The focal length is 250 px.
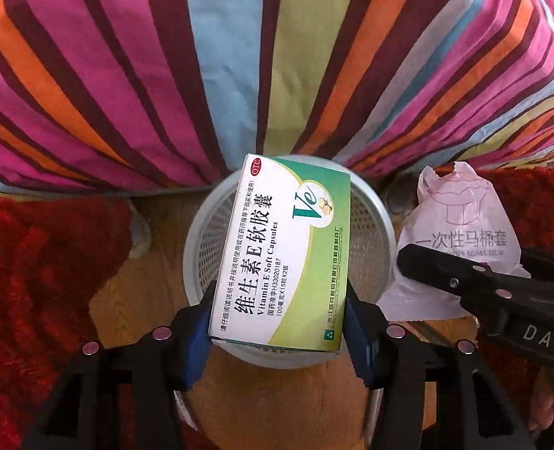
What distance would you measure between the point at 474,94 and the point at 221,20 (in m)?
0.188

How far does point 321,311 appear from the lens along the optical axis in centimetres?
9.2

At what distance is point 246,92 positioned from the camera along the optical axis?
0.428 feet

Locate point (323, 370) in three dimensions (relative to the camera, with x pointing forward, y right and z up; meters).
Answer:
(0.528, 0.113, -0.353)

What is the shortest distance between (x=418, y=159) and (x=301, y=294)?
0.306 m

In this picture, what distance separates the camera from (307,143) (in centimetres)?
22.6

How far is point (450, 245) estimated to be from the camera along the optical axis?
107mm

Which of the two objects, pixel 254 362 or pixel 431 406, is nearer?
pixel 254 362

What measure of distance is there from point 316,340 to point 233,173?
21.3cm

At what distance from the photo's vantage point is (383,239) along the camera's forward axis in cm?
29.5

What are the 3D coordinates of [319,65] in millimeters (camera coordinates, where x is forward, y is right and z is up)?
(114, 23, 86)

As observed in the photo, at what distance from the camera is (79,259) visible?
173mm

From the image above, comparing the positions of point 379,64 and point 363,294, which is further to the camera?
point 363,294

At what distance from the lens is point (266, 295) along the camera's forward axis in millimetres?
92

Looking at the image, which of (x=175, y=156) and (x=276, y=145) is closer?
(x=175, y=156)

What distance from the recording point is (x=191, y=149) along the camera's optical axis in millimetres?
186

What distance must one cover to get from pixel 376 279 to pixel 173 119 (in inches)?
11.59

